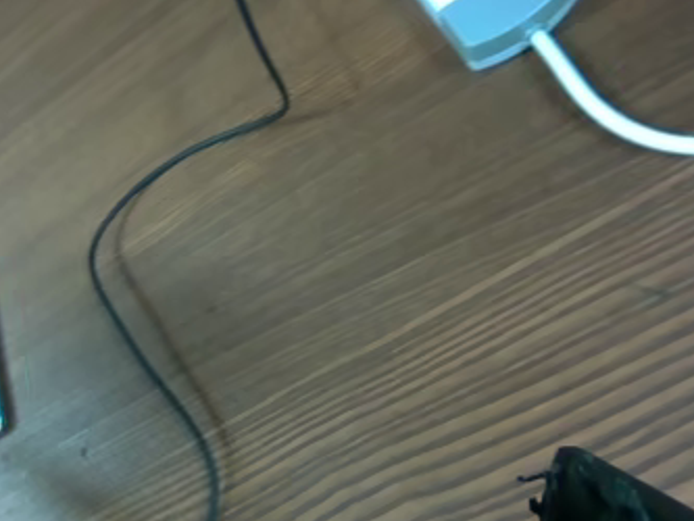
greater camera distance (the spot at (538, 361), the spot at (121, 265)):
spot at (121, 265)
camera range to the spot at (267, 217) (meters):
0.380
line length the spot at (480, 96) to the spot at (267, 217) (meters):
0.128
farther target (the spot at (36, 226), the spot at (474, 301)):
spot at (36, 226)
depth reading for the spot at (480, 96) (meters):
0.359
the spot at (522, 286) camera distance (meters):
0.329
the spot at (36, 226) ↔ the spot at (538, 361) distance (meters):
0.324
